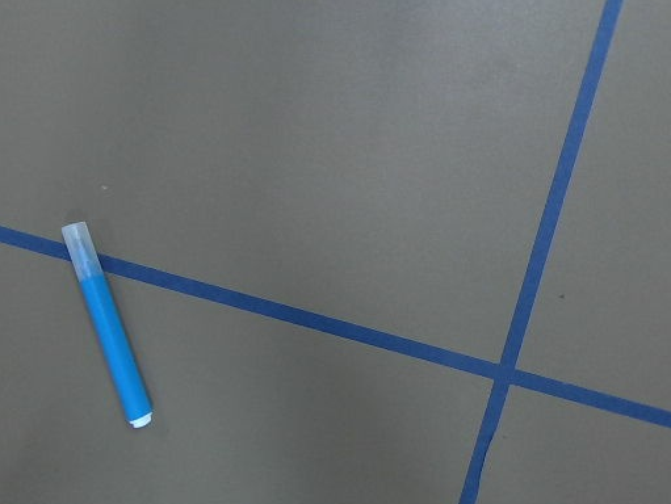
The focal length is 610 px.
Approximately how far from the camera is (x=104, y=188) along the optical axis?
0.381 meters

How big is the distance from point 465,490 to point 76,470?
25.0 centimetres

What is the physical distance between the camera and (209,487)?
0.392m

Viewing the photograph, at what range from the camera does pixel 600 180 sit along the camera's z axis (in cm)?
38.5

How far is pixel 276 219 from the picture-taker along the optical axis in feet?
1.258

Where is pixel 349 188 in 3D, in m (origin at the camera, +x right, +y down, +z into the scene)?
(0.009, -0.040, 0.383)

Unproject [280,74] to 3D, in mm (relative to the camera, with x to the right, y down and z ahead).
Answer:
(-35, -113, 378)

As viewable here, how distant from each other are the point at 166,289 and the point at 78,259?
0.057m

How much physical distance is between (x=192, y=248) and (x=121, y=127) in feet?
0.293

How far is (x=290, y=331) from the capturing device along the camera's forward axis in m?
0.388

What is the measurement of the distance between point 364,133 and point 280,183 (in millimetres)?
62

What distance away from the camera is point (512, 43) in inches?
14.93

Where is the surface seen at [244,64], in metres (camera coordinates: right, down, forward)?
(-0.057, -0.119, 0.378)

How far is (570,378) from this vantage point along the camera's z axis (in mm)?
392

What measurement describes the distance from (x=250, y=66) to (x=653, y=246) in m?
0.278

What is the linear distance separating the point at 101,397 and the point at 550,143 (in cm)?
32.8

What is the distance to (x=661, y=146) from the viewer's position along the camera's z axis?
15.13 inches

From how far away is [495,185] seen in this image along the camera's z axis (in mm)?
384
